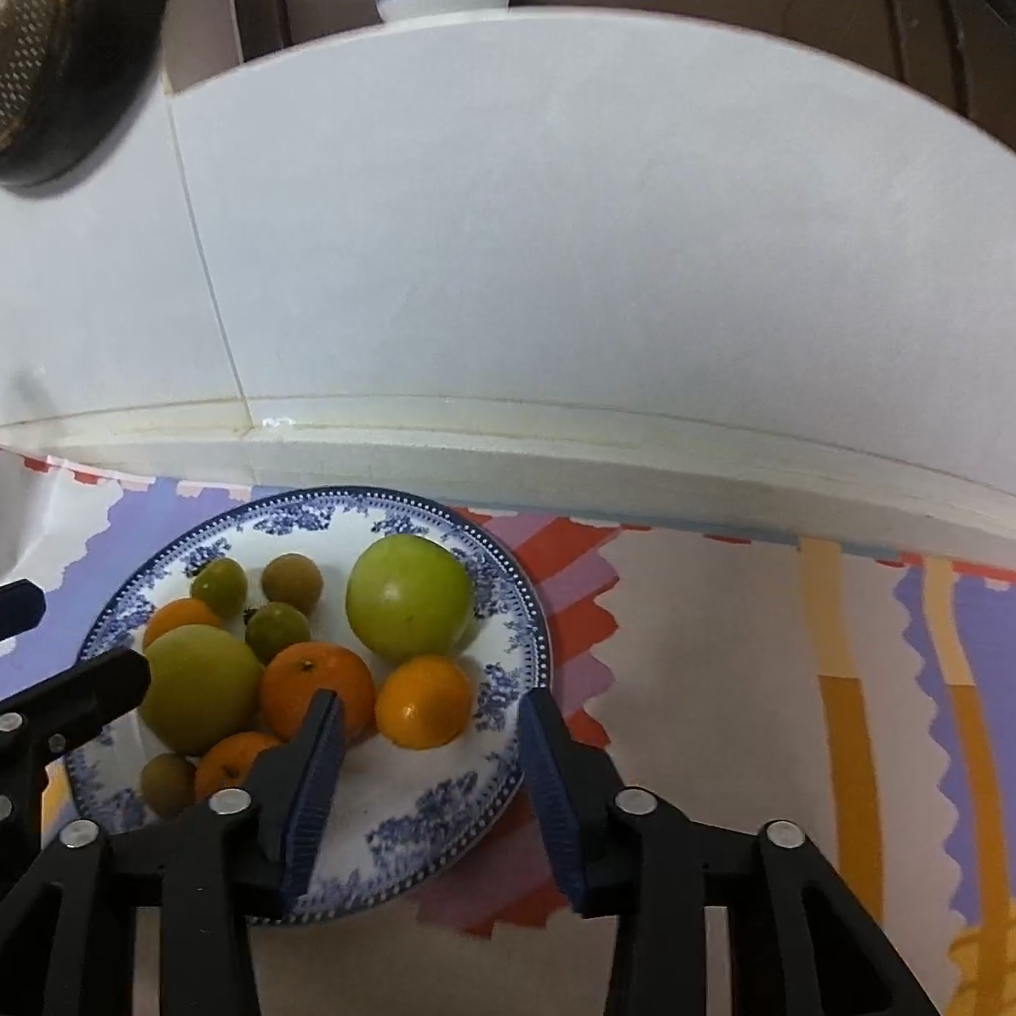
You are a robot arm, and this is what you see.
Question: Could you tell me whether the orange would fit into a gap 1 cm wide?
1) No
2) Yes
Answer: 1)

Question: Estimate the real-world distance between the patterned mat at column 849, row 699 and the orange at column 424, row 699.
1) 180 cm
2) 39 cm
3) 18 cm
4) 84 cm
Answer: 3)

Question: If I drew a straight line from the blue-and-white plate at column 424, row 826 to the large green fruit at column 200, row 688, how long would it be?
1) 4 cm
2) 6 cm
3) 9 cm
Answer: 3)

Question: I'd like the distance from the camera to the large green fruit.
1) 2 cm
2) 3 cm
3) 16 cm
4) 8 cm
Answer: 3)

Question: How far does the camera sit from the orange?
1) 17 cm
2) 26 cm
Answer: 1)

